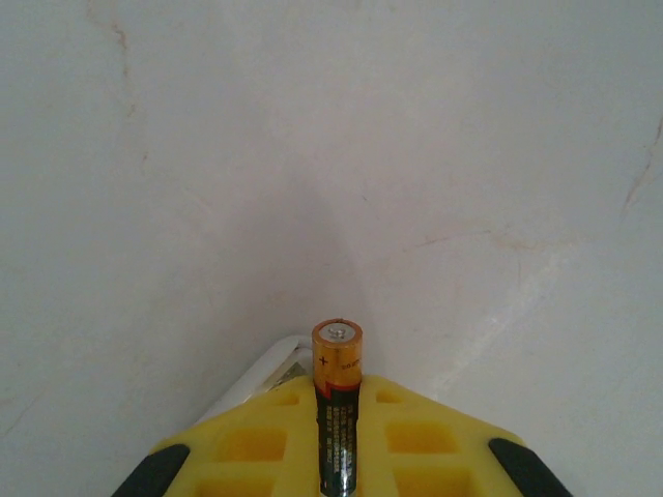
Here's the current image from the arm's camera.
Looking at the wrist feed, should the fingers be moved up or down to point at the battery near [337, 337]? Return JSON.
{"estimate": "up"}
